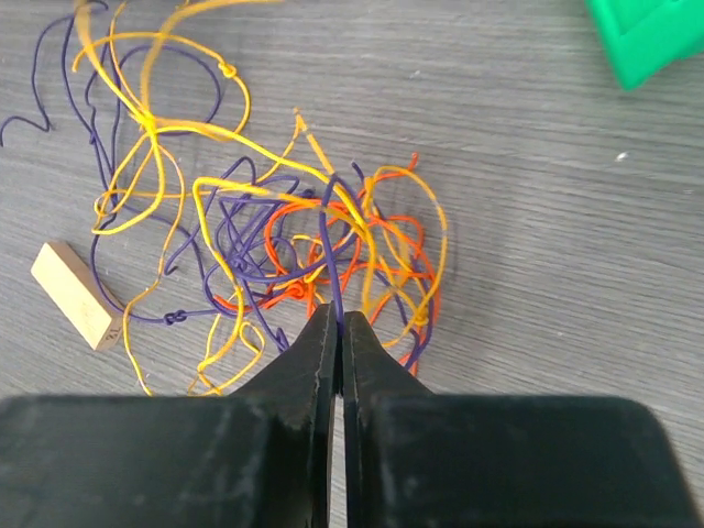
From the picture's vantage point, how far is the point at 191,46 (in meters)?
0.268

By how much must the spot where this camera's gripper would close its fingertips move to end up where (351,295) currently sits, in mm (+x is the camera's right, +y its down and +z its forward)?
(4, -3, 76)

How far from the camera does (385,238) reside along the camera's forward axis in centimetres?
21.7

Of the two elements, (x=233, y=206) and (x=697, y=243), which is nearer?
(x=697, y=243)

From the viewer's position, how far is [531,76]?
7.76 inches

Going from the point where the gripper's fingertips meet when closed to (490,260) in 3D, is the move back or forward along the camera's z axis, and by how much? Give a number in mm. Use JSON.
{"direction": "forward", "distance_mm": 53}

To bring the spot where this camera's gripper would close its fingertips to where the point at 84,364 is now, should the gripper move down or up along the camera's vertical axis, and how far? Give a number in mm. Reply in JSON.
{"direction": "down", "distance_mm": 46}

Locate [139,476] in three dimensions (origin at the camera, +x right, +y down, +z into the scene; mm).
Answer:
(-14, 14, 31)

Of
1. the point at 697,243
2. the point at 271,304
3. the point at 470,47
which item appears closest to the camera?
the point at 697,243

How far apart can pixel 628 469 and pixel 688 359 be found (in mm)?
178

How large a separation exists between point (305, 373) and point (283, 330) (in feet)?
0.500

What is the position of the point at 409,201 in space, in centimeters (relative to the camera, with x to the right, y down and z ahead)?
(2.6, -2.8, 21.7)

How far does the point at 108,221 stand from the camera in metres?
0.291

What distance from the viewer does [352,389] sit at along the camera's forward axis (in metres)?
0.084

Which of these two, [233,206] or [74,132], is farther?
[74,132]

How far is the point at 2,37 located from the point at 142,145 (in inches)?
6.47

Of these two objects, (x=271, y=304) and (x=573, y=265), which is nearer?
(x=573, y=265)

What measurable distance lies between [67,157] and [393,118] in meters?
0.222

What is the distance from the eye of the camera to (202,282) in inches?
10.15

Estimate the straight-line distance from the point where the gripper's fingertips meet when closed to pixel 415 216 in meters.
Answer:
0.083

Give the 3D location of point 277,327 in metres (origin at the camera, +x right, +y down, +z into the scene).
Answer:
(-0.038, 0.032, 0.243)

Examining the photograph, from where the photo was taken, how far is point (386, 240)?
21.7 cm

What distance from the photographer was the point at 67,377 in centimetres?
30.4

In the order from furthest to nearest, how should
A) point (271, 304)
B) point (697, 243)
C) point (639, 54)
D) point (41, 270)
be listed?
1. point (41, 270)
2. point (271, 304)
3. point (697, 243)
4. point (639, 54)

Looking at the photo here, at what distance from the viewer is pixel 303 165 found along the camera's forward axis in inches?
9.34

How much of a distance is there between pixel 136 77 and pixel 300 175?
132 mm

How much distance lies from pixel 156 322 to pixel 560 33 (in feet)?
0.815
